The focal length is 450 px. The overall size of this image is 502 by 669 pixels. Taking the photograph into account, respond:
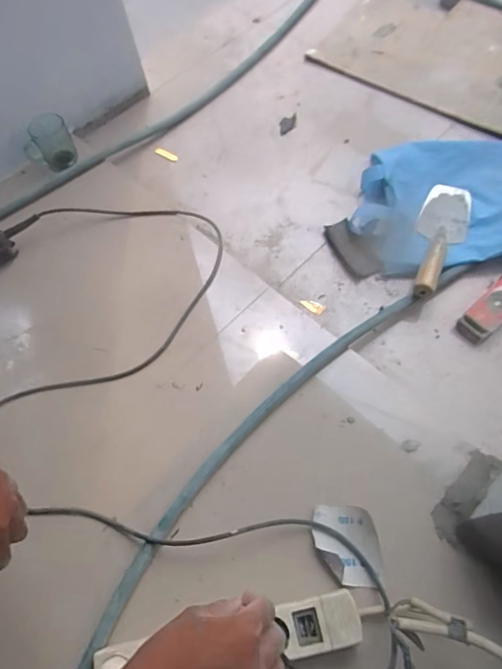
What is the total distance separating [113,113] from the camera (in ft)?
3.427

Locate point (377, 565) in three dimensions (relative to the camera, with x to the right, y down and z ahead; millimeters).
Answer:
(165, 301, 585)

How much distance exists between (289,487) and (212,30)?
3.872 ft

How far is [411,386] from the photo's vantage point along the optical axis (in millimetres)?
726

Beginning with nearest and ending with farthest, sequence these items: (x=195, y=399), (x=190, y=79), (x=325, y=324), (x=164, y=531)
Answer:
(x=164, y=531) → (x=195, y=399) → (x=325, y=324) → (x=190, y=79)

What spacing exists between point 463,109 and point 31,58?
91.4cm

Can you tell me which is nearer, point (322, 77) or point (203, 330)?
point (203, 330)

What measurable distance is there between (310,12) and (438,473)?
4.035 ft

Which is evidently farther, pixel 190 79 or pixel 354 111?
pixel 190 79

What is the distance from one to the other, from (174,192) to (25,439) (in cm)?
55.3

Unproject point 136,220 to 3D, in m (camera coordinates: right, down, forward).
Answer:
(-0.221, -0.221, 0.866)

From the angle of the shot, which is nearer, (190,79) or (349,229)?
(349,229)

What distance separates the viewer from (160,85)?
3.808ft

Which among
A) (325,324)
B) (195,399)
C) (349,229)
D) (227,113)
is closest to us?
(195,399)

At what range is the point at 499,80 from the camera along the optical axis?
1.082 meters

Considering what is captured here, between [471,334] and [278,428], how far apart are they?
0.364 m

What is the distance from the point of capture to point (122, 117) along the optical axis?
1062mm

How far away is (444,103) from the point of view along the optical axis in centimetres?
106.0

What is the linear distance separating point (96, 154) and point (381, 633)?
990mm

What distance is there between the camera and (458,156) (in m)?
0.937

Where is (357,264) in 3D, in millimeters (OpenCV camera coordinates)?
(196, -129, 831)

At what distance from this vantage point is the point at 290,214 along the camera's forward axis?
35.05 inches

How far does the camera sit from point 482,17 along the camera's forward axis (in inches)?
46.83
